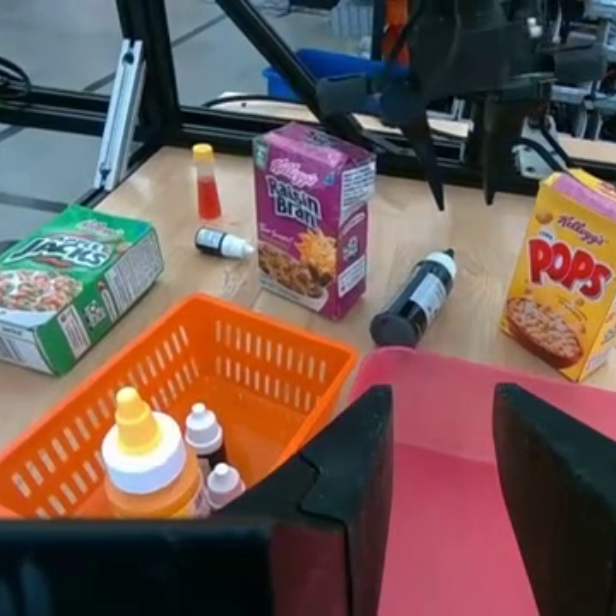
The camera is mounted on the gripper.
Input: If the gripper closed right now aiming at the yellow-capped squeeze bottle @ (146,454), on which side of the yellow-capped squeeze bottle @ (146,454), from the camera's view, would the gripper close, right or left? Answer in JSON.
Output: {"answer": "right"}
Input: Where, right or left, would the yellow-capped squeeze bottle @ (146,454) be in a left-right mirrored copy of the picture? Answer in JSON.
Output: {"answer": "right"}
